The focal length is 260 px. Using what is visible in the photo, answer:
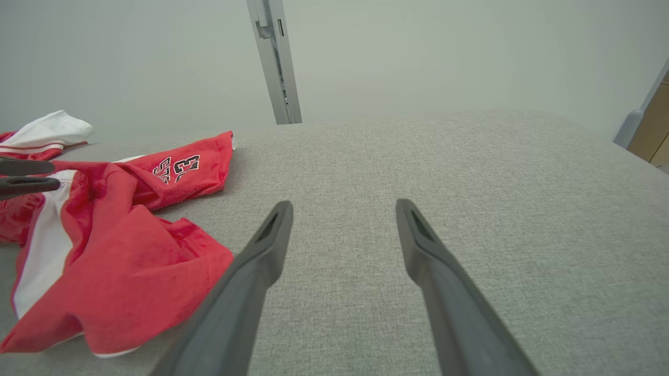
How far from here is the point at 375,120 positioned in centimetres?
41.8

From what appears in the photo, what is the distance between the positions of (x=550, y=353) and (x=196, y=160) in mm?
335

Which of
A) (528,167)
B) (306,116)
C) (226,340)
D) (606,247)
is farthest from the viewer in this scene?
(306,116)

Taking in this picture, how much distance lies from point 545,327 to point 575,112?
83.5cm

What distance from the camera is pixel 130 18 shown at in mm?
596

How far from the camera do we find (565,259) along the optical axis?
0.601 ft

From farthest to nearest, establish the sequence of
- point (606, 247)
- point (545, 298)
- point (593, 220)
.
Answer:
point (593, 220), point (606, 247), point (545, 298)

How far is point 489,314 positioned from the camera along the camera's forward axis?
0.196ft

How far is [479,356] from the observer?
5.3 cm

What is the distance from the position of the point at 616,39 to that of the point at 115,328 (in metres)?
1.031

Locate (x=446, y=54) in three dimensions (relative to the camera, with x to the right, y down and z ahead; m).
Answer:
(0.278, -0.329, 0.629)

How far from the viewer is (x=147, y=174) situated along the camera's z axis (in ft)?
0.800

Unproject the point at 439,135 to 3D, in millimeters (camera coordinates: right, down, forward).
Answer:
(142, -69, 345)

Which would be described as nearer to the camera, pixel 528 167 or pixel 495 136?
pixel 528 167

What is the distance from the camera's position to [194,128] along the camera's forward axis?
29.96 inches

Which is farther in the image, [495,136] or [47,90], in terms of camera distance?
[47,90]

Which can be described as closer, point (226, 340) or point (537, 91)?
point (226, 340)

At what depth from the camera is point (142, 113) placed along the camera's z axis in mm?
738

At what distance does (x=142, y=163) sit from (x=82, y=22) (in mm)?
634

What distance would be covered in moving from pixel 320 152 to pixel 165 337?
0.771ft

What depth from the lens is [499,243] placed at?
197mm

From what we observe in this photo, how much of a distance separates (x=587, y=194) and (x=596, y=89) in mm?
686

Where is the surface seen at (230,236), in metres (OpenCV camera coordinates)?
(-0.089, 0.043, 0.221)
